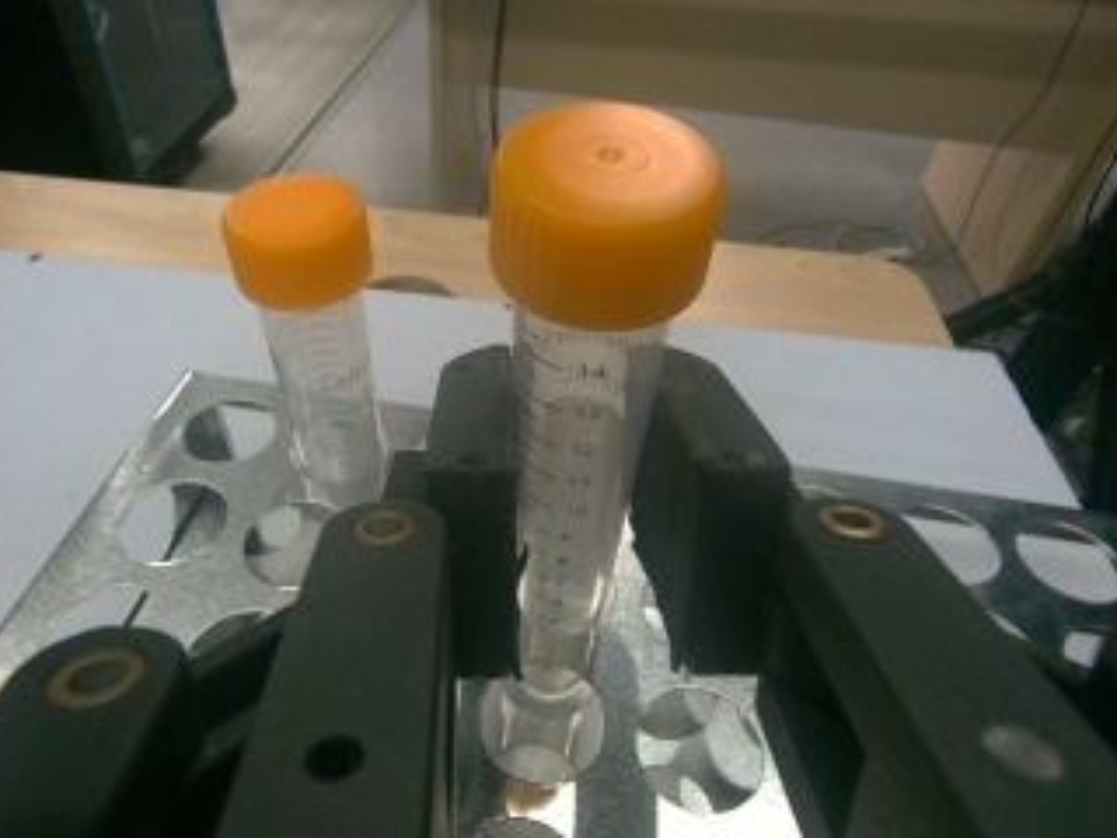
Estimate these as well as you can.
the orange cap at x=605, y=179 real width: 0.018 m
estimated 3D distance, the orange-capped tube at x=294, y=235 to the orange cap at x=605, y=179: 0.061 m
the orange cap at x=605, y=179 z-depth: 0.057 m
